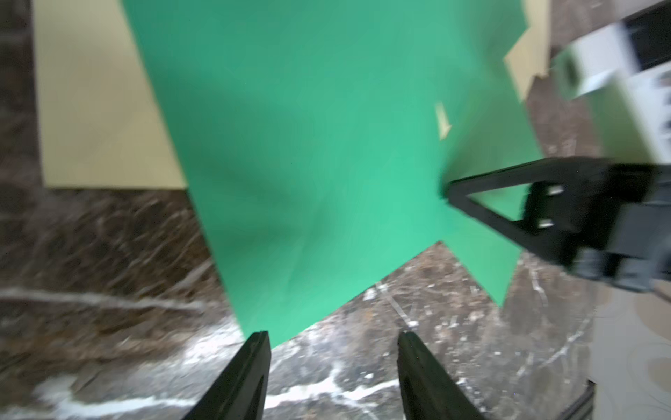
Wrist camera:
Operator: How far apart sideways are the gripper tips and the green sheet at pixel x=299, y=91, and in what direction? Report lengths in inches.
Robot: 0.7 inches to the left
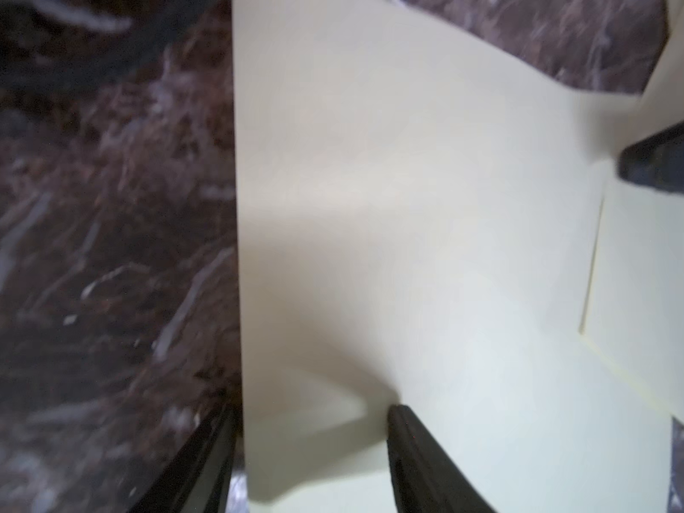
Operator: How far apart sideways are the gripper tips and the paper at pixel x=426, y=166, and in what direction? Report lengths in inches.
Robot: 1.6 inches to the right
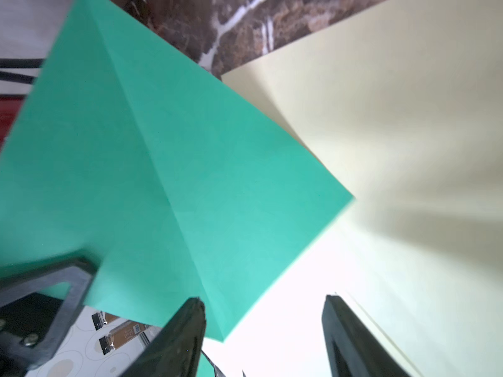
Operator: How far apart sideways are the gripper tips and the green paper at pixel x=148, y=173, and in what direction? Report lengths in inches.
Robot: 2.5 inches to the left
